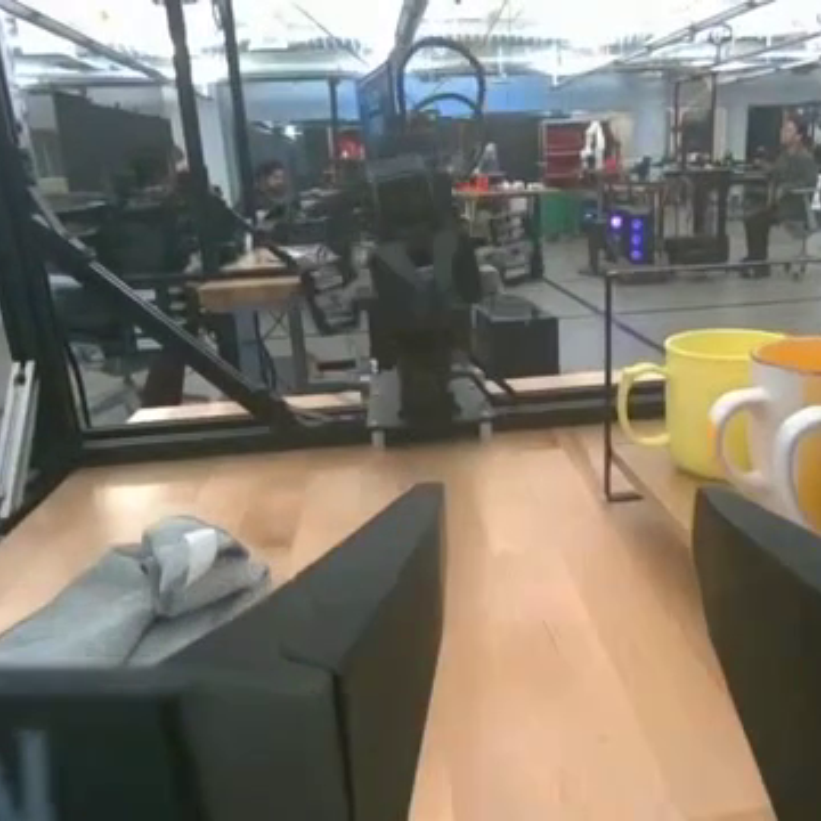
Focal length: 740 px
The yellow-green mug seen at 708,354 is located 397 millimeters from the end effector's fingertips.
